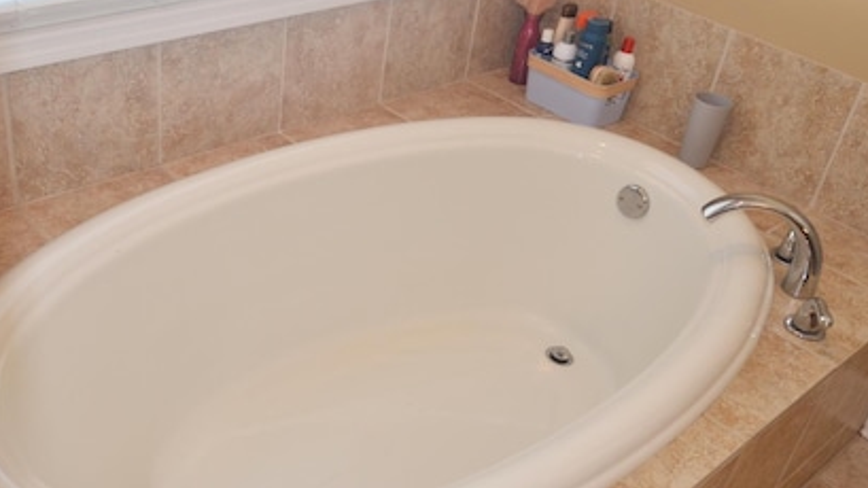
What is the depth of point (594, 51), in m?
2.168
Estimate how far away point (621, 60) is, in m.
2.168
